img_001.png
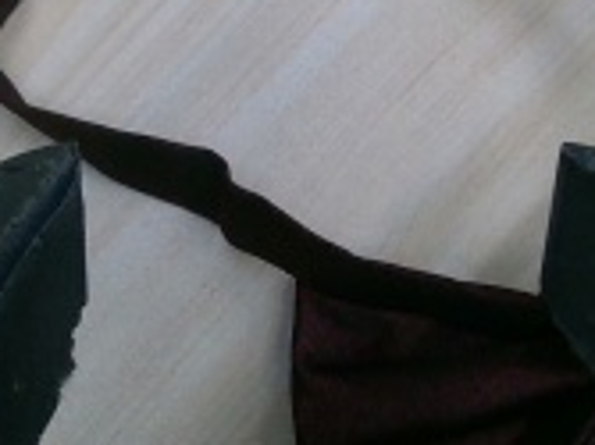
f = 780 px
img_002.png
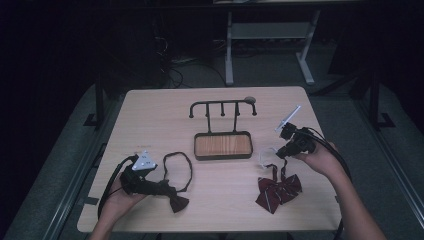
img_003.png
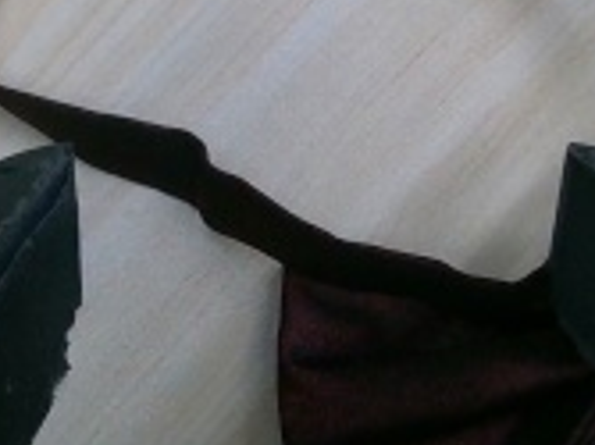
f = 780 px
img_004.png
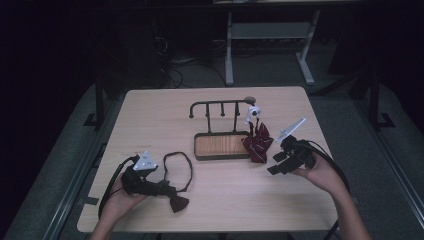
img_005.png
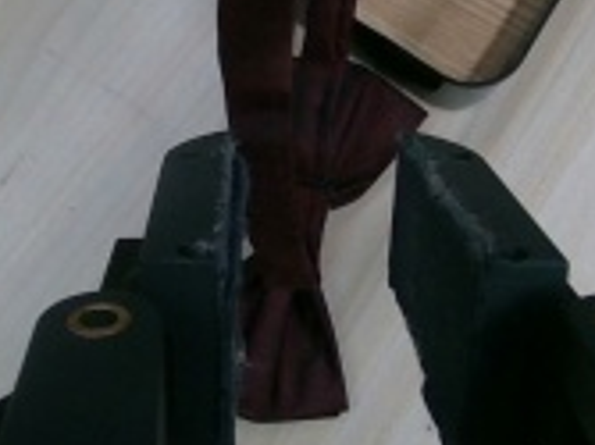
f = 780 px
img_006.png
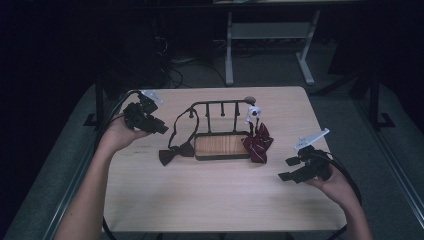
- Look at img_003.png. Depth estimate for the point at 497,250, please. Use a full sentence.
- The estimated depth of the point at 497,250 from the camera is 14.6 centimeters.
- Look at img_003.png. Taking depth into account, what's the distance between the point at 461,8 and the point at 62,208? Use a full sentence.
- Going straight from the point at 461,8 to the point at 62,208 covers 10.5 centimeters.
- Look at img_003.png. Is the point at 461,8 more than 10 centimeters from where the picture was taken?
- yes
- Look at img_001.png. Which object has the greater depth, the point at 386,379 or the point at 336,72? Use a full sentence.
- Of the point at 386,379 and the point at 336,72, the one sitting further away is the point at 336,72.
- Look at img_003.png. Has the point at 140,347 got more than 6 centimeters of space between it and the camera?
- yes
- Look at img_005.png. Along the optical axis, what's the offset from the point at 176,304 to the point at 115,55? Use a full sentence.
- The extra depth of the point at 115,55 over the point at 176,304 is 19.2 centimeters.
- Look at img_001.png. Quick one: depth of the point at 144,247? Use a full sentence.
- The camera's distance to the point at 144,247 comes out to 15.1 centimeters.
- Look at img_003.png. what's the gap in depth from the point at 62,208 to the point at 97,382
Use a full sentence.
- The difference in camera distance, the point at 97,382 minus the point at 62,208, is 5.0 centimeters.
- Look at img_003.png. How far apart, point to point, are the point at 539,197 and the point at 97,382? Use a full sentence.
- In the real scene, the point at 539,197 and the point at 97,382 are separated by 8.8 centimeters, point to point.
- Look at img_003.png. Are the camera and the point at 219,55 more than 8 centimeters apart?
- yes
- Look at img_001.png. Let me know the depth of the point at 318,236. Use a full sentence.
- The z-distance from the camera to the point at 318,236 is 15.2 centimeters.
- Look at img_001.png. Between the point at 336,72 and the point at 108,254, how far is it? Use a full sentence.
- In the real scene, the point at 108,254 and the point at 336,72 are separated by 6.0 centimeters, point to point.
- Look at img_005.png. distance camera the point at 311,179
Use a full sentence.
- From where the picture was taken, the point at 311,179 is about 25.8 centimeters away.
